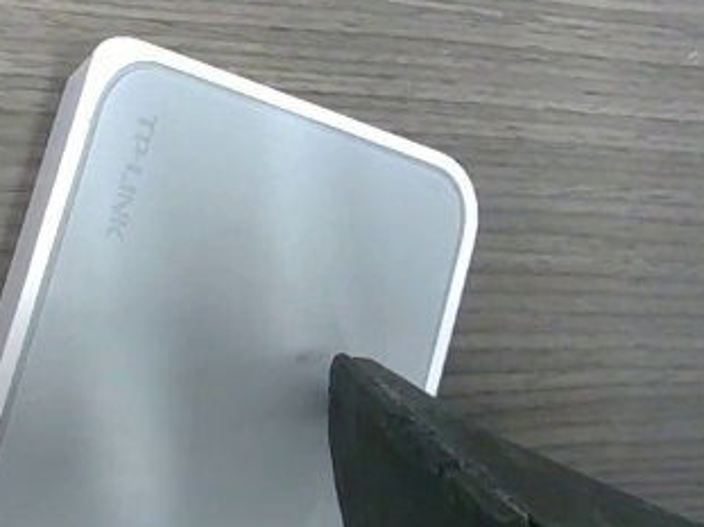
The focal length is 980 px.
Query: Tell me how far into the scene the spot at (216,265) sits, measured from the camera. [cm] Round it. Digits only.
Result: 15
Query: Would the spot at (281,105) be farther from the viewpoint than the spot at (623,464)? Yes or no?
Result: No.
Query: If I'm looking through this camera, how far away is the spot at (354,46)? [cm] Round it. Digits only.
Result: 19
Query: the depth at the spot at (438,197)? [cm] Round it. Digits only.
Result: 17
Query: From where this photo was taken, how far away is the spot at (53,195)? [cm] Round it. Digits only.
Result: 14
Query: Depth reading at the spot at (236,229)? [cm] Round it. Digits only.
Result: 15
